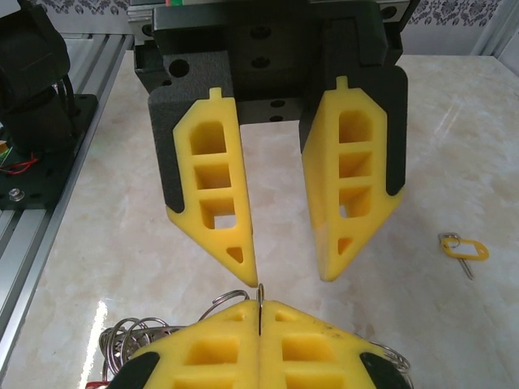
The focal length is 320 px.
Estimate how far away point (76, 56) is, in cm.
52.8
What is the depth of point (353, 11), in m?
0.096
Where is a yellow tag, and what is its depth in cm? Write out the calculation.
Position in the image: (462, 249)
Endpoints: (441, 246), (488, 252)
Apparent size = sqrt((488 - 441)^2 + (252 - 246)^2) = 47 px
Actual size: about 4.9 cm
Distance = focal length * actual size / apparent size = 320 * 4.9 / 47 = 33.4 cm
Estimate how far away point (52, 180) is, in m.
0.338
